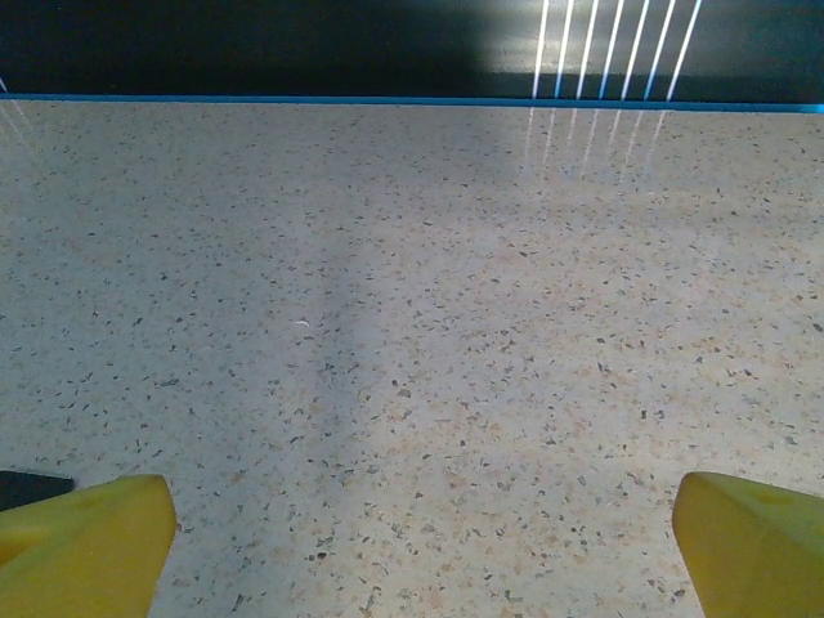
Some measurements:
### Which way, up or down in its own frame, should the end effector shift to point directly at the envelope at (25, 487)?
down

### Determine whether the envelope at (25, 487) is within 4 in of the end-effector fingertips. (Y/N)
N

